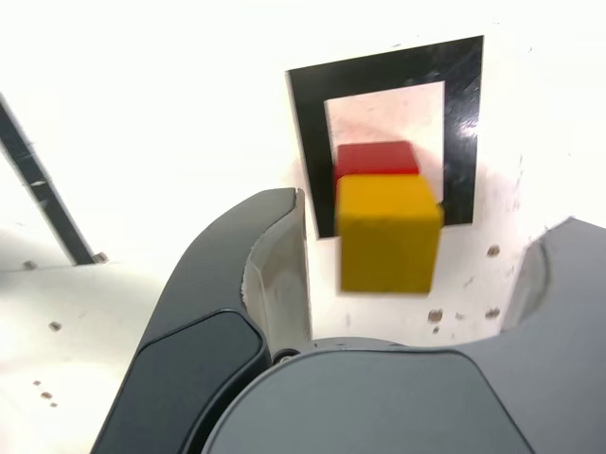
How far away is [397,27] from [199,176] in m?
0.138

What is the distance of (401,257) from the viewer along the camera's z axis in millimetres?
153

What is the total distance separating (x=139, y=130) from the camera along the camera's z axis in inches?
8.62

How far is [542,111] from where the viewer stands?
192mm

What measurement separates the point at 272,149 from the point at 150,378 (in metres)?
0.169

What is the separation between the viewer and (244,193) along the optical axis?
9.22 inches

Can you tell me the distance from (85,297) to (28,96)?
159mm

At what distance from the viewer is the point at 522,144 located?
0.201 m

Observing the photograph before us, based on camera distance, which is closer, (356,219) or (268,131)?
(356,219)

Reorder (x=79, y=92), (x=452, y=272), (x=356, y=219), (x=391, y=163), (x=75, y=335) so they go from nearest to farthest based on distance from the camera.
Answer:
1. (x=356, y=219)
2. (x=391, y=163)
3. (x=79, y=92)
4. (x=452, y=272)
5. (x=75, y=335)

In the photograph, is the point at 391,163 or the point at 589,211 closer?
the point at 391,163

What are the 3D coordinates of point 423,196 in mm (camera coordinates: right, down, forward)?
(51, -13, 154)

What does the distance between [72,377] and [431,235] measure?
0.380 metres

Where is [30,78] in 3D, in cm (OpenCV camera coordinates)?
(-15.4, -8.6, 20.9)

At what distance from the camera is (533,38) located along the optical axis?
17.6 centimetres

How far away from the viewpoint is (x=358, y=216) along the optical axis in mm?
147

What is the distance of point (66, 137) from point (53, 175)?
1.26 inches

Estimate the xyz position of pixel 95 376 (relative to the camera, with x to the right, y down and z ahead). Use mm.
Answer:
(-200, 146, 356)

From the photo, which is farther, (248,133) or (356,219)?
(248,133)

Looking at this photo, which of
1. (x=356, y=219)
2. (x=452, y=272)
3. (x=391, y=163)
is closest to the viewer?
(x=356, y=219)

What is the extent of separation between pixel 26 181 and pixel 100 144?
0.067m

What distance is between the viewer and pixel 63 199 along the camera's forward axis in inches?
9.83

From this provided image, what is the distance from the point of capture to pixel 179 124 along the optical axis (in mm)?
214
